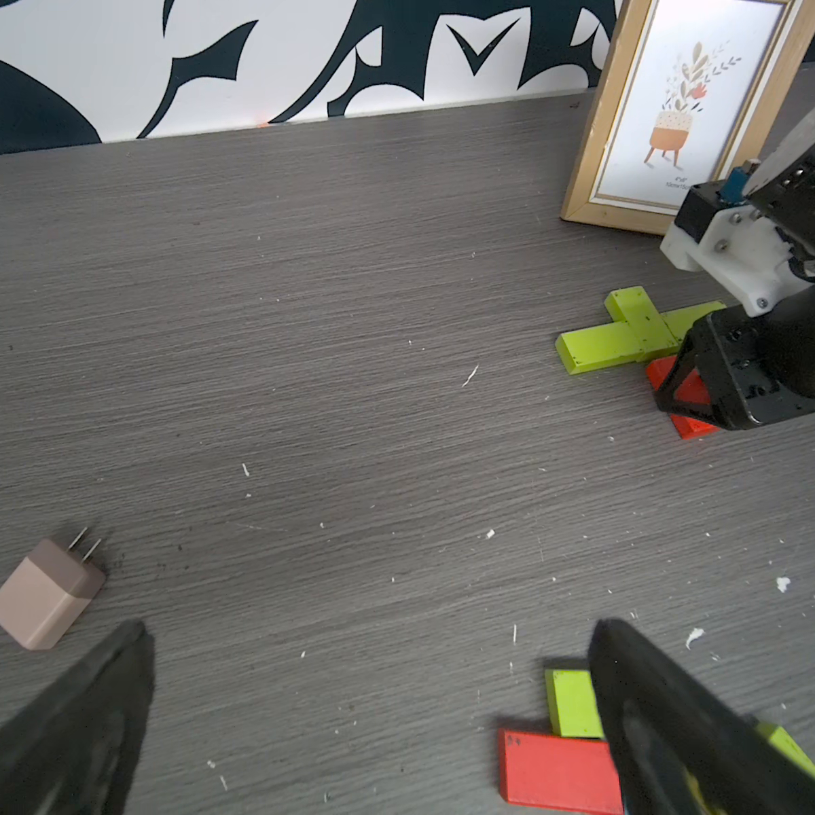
In the wrist camera image, what side-to-side and up-down translation aligns the tool tip with the red block near (557, 773)? Roughly is fine.
10cm right / 19cm down.
Compute the displacement from the fingertips to the lime green block near (571, 697) in the end-effector frame. Roughly is fine.
12cm right / 17cm down / 9cm forward.
By how much, and which way, is the pink plug adapter off to the side of the gripper? Roughly is fine.
19cm left.
How far does the hand need to go straight ahead to be even with the pink plug adapter? Roughly is fine.
12cm.
How far does the arm still need to advance before the fingertips are even with the red block near (557, 773)? Roughly is fine.
7cm.
